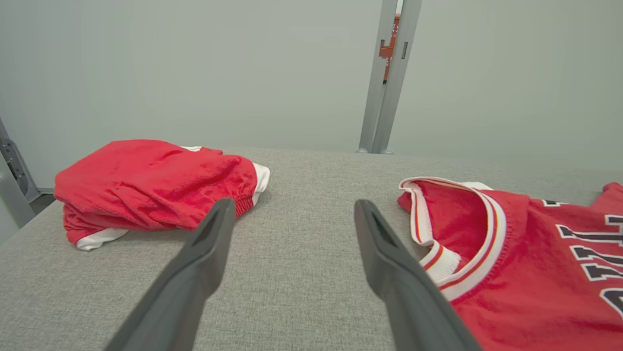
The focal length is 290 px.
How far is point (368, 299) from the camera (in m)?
0.217
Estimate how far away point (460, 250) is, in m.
0.245
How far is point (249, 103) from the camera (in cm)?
71.4
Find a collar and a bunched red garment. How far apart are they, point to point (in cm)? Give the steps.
Collar: at (458, 237), depth ≈ 25.7 cm
Bunched red garment: at (154, 187), depth ≈ 25.9 cm
Difference in the image plane ≈ 27.6 cm
Depth difference = 25.9 - 25.7 = 0.2 cm
Distance = sqrt(difference in the image plane^2 + depth difference^2) = sqrt(27.6^2 + 0.2^2) = 27.6 cm
